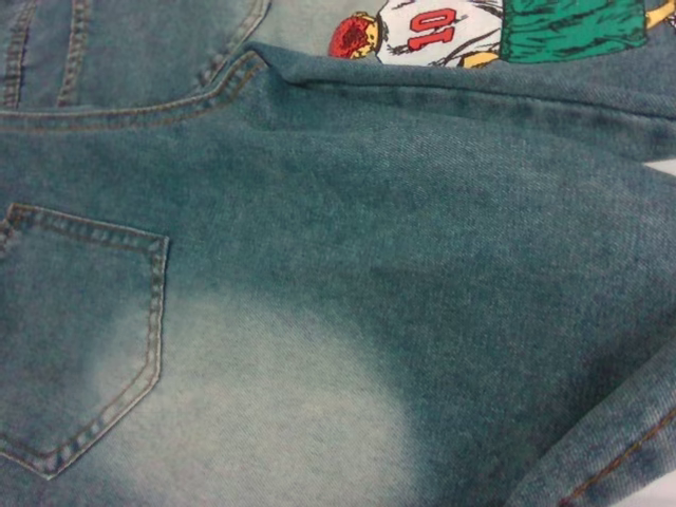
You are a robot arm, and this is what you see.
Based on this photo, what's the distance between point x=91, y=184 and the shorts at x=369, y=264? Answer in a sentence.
The distance is about 162 millimeters.

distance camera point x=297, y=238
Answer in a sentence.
That's 281 millimeters.

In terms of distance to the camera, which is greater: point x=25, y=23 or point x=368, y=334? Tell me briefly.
Probably point x=25, y=23.

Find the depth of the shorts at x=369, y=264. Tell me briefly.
Somewhere near 264 millimeters.

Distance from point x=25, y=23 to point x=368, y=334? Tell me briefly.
Around 314 millimeters, point to point.

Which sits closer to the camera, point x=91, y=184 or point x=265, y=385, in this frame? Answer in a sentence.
That's point x=265, y=385.

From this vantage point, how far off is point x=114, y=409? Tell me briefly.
Looks like 288 millimeters.

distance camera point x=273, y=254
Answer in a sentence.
It's about 283 millimeters away.

